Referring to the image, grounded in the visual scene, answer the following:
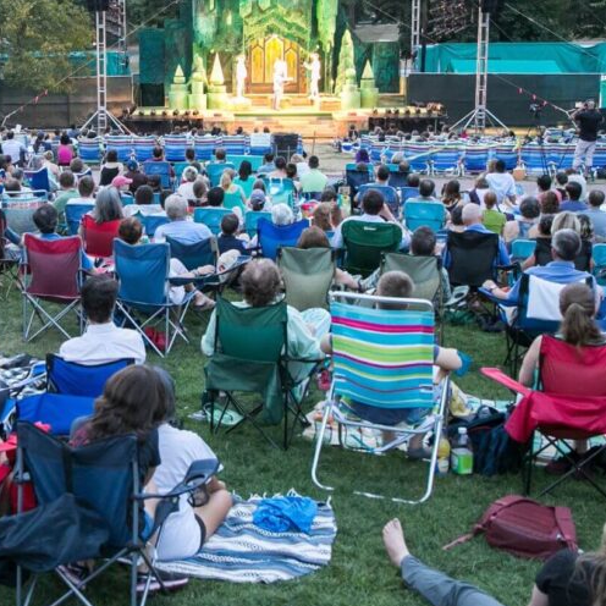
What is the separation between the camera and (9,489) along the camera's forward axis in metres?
4.26

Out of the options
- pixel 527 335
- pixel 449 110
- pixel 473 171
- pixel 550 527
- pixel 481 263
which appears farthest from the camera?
pixel 449 110

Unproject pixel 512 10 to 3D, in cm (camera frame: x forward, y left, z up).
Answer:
(3514, -742, 1036)

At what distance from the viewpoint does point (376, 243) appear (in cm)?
798

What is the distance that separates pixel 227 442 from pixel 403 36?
3664cm

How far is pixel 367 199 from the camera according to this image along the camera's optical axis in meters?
8.02

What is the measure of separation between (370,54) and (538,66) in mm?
5701

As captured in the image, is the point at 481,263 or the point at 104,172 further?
the point at 104,172

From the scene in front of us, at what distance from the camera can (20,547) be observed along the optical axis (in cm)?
342

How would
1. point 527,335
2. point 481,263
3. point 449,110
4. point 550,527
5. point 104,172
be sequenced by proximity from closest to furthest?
1. point 550,527
2. point 527,335
3. point 481,263
4. point 104,172
5. point 449,110

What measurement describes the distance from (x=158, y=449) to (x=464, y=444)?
2.09m

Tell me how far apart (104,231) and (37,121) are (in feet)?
74.0

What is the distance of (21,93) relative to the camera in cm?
2876

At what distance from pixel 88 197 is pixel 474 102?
19.9 meters

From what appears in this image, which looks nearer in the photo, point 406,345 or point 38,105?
point 406,345

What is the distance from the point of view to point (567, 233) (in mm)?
6238

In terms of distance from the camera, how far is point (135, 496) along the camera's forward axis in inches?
136

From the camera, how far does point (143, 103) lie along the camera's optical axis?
32880 mm

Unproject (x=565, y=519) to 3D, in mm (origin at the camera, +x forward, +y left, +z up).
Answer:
(4427, -1131, -935)

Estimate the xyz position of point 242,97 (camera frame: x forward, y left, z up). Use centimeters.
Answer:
(3033, 186, 633)

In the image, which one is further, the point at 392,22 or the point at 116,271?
the point at 392,22

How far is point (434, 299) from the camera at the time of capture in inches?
285

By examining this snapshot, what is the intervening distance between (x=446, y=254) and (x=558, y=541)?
12.0 feet
